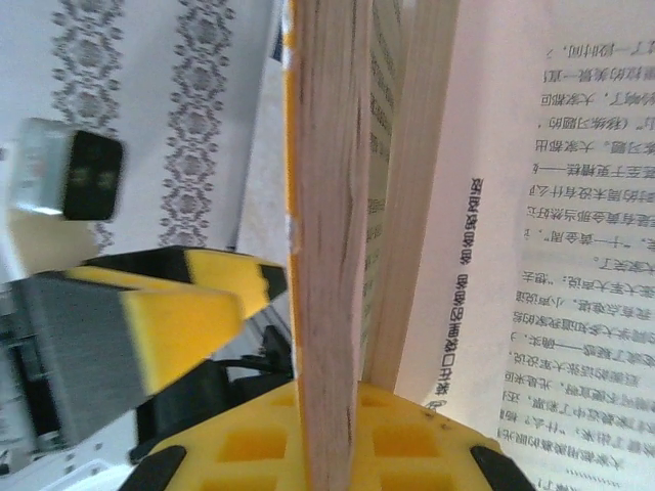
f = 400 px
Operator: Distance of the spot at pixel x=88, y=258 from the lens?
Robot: I'd estimate 19.8 centimeters.
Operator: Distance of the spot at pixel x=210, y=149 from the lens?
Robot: I'd estimate 59.1 centimeters.
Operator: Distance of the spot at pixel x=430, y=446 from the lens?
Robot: I'd estimate 6.5 centimeters.
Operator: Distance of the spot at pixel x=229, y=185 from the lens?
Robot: I'd estimate 62.4 centimeters.
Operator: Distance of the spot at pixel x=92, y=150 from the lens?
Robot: I'd estimate 18.6 centimeters.
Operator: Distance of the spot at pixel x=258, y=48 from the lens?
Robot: I'd estimate 56.6 centimeters.
